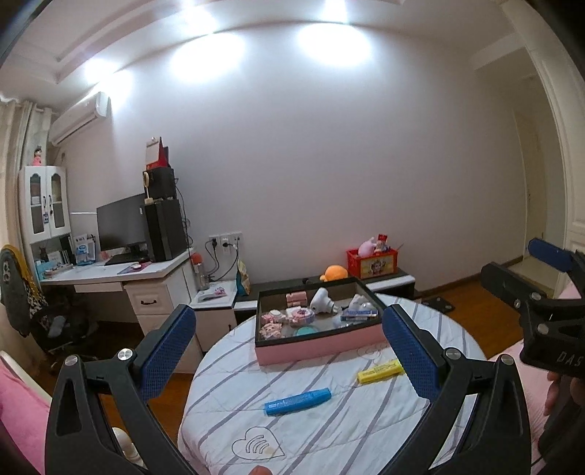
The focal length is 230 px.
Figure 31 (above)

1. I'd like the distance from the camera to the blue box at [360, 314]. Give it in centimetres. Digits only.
42.7
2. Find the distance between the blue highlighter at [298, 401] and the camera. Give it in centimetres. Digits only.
27.2
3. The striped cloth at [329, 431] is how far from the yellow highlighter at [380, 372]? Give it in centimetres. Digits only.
13.5
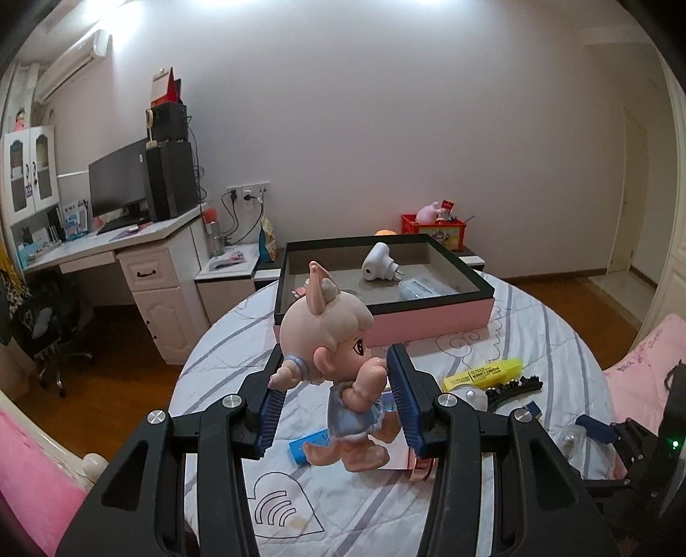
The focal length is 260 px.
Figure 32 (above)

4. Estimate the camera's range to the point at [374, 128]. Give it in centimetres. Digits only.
123.7
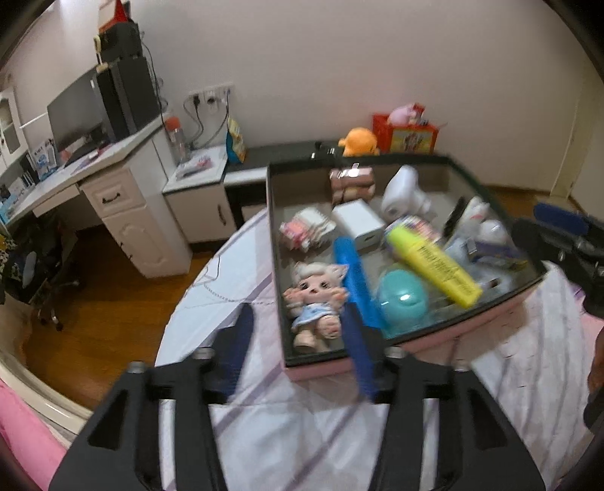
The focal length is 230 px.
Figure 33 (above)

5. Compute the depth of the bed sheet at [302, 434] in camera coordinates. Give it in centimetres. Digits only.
12.8
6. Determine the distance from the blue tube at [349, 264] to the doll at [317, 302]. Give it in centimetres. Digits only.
5.5
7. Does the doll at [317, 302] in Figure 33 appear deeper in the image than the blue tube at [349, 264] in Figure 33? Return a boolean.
false
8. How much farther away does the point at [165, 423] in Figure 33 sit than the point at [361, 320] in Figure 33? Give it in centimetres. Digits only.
2.8
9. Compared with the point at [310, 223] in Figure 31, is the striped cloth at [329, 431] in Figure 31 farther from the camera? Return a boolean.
false
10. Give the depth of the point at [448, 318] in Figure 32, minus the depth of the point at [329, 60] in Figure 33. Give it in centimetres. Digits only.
-56.2
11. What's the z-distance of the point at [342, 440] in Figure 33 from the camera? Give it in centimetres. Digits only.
12.3
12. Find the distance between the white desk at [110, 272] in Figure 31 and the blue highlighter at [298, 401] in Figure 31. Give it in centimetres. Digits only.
141.7
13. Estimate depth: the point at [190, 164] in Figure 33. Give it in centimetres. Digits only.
101.8
